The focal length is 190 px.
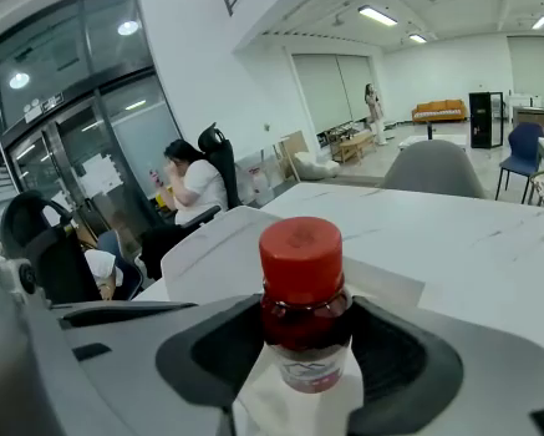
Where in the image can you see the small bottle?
[303,307]

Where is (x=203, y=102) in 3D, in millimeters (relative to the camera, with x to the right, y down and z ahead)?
(-1033, -1605, 2420)

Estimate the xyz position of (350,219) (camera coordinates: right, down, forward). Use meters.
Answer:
(0.153, 0.005, 0.347)

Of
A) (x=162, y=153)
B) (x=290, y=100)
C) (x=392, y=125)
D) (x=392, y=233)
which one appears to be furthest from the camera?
(x=392, y=125)

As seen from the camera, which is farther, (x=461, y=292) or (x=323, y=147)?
(x=323, y=147)

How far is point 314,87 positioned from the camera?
3.367m

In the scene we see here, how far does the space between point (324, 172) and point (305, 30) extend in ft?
9.274

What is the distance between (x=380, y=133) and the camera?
3498 millimetres

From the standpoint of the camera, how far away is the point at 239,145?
2.802 meters

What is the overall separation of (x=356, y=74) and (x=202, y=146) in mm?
4935

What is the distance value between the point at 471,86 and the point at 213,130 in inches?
242.34

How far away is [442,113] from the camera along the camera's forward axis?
3403mm

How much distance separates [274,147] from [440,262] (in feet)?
9.809

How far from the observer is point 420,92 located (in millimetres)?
3689

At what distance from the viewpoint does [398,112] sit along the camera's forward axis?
4598mm

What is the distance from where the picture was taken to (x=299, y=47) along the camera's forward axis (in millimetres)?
2883

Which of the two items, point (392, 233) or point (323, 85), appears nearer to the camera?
point (392, 233)

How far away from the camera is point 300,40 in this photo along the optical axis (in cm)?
281.9
